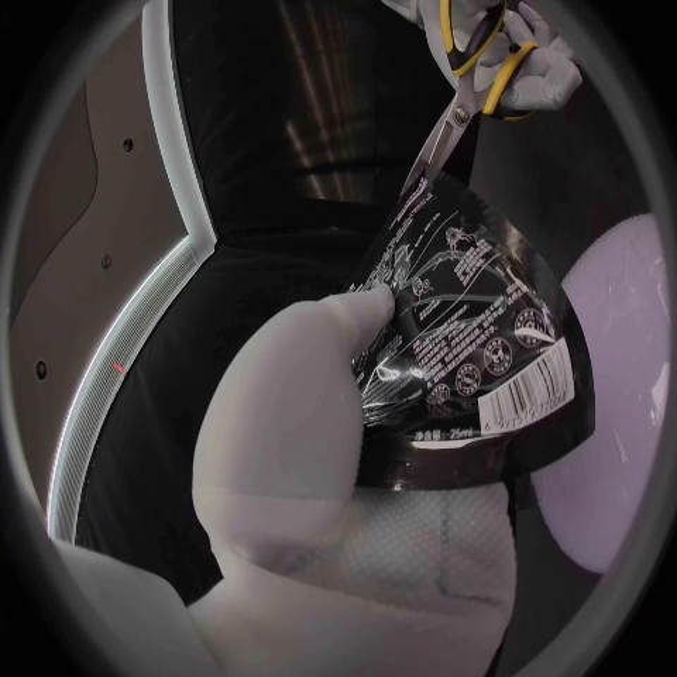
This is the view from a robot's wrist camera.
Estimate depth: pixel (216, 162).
91.1 centimetres
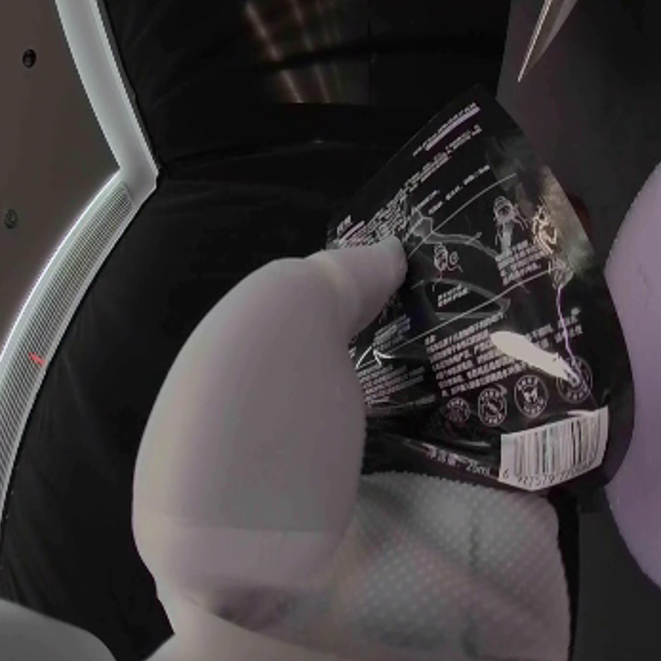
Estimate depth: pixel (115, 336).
78.2 centimetres
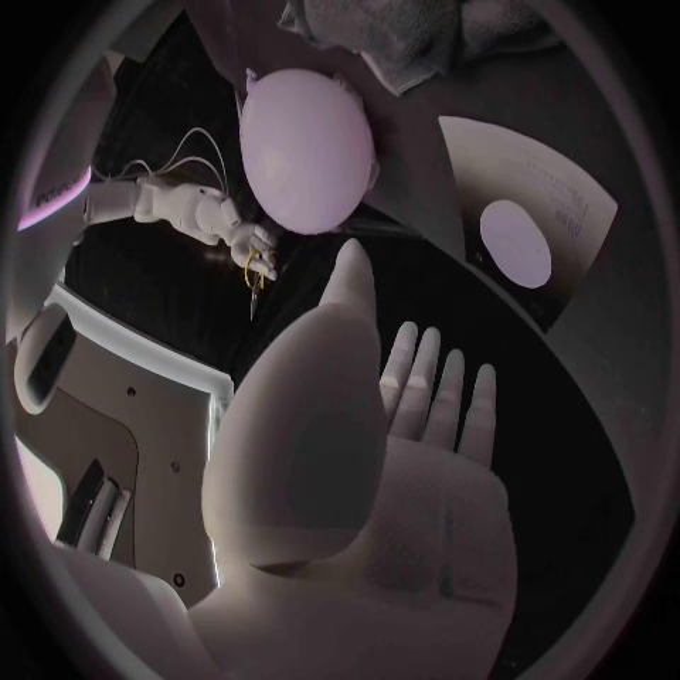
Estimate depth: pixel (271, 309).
147.1 centimetres
